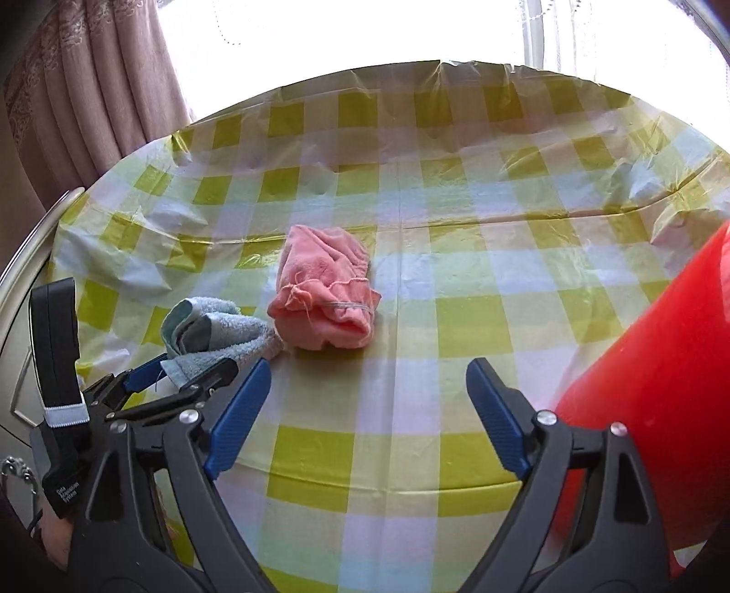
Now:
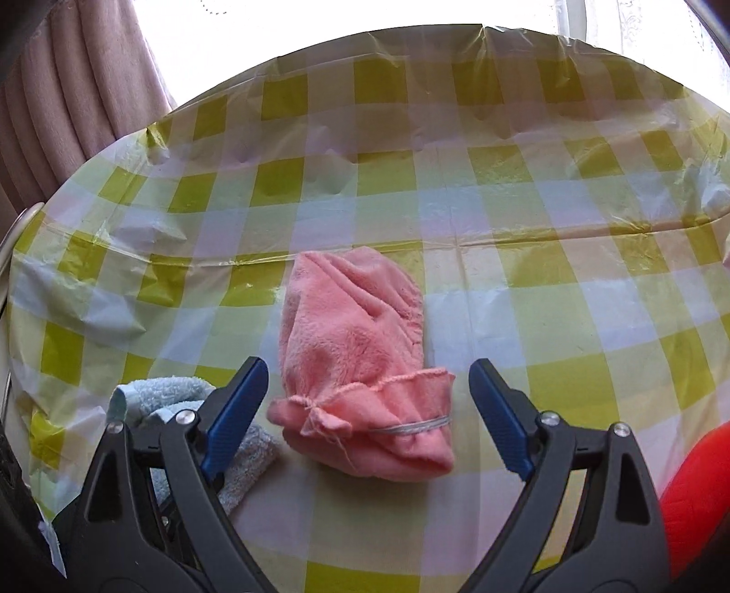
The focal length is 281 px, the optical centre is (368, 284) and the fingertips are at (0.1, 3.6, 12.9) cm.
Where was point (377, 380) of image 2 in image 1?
[329, 284]
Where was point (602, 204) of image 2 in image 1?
[523, 198]
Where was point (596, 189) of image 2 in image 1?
[520, 187]
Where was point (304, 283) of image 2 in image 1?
[293, 240]
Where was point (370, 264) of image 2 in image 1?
[336, 234]
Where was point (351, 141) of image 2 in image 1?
[334, 156]
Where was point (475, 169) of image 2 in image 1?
[424, 176]
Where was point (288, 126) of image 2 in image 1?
[288, 142]
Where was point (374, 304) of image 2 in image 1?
[335, 253]
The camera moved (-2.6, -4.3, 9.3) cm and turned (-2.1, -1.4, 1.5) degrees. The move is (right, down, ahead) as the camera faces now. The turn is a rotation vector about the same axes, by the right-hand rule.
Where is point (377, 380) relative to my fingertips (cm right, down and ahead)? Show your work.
Same point in image 1: (329, 284)
Lens distortion: small
Without the rotation = (329, 284) rotated by (2.1, 1.4, -1.5) degrees = (336, 275)
Shift in y = 275 − 380 = -105 px
Pixels from centre = 275 − 284 = -9 px
Depth = (focal length × move down − pixels from centre × move ahead) / shift = (281 × (-4.3) − (-9) × 9.3) / (-105) = (-1208.3 − (-83.7)) / (-105) = -1124.6 / (-105) = 10.7 cm
Right of the camera = (x − centre x) × depth / focal length = (377 − 368) × 10.7 / 281 = 0.3 cm
Down from the camera = (y − centre y) × depth / focal length = (380 − 284) × 10.7 / 281 = 3.7 cm
Offset = (right, down, depth) − fingertips = (0.3, 3.7, 10.7) − (0.1, 3.6, 12.9) = (0.2, 0.1, -2.2) cm
Is that point where the fingertips would close? yes
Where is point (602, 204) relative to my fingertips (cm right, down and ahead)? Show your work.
Same point in image 1: (523, 198)
Lens distortion: too large to triangulate
Estimated depth ≈ 18.1 cm
Right of the camera ≈ 21.2 cm
Down from the camera ≈ -7.3 cm
Offset = (right, down, depth) − fingertips = (21.2, -7.3, 18.1) − (0.1, 3.6, 12.9) = (21.1, -10.9, 5.2) cm
Is that point where the fingertips would close? no
